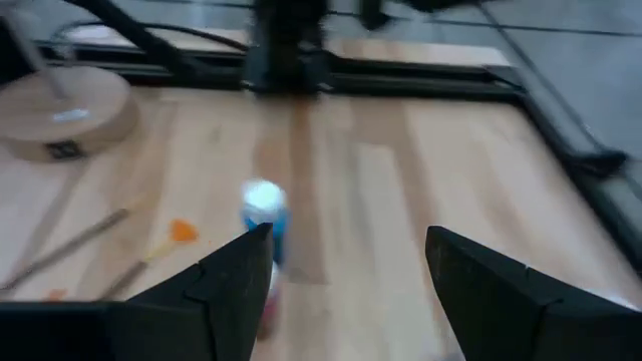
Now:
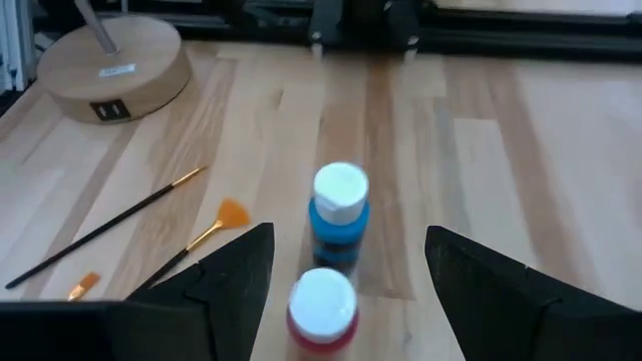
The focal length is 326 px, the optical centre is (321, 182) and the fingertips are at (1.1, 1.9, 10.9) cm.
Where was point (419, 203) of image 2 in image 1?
[332, 211]
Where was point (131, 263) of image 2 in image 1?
[94, 277]
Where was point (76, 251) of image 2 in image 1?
[38, 272]
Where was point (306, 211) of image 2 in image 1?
[244, 225]
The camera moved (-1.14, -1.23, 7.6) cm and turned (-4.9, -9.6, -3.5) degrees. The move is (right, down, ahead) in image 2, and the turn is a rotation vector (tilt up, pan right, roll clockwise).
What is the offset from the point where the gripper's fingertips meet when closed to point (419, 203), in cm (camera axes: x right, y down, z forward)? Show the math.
Match in image 1: (332, 211)
Lens distortion: small
With the camera's turn undone = (332, 211) rotated by (4.9, 9.6, 3.5) degrees = (386, 186)
Disparity in x = 386 - 419 = -33 px
Pixels from centre = 386 - 321 = 65 px
Depth = (focal length * move right - pixels from centre * move ahead) / disparity = (326 * (-1.14) - 65 * 7.6) / (-33) = (-371.64 - 494) / (-33) = -865.64 / (-33) = 26.2 cm
Right of the camera = (x - centre x) * depth / focal length = (419 - 321) * 26.2 / 326 = 7.9 cm
Down from the camera = (y - centre y) * depth / focal length = (203 - 182) * 26.2 / 326 = 1.7 cm
Offset = (right, down, depth) - fingertips = (7.9, 1.7, 26.2) - (1.1, 1.9, 10.9) = (6.8, -0.2, 15.3) cm
Between the fingers? no
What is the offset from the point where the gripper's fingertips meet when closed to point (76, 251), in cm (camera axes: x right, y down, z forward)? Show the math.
Match in image 1: (38, 272)
Lens distortion: small
With the camera's turn undone = (38, 272) rotated by (4.9, 9.6, 3.5) degrees = (122, 221)
Disparity in x = 122 - 76 = 46 px
Pixels from centre = 122 - 321 = -199 px
Depth = (focal length * move right - pixels from centre * move ahead) / disparity = (326 * (-1.14) - (-199) * 7.6) / 46 = (-371.64 - (-1512.4)) / 46 = 1140.76 / 46 = 24.8 cm
Right of the camera ≈ -18.8 cm
Down from the camera ≈ 5.3 cm
Offset = (right, down, depth) - fingertips = (-18.8, 5.3, 24.8) - (1.1, 1.9, 10.9) = (-19.9, 3.4, 13.9) cm
Between the fingers? no
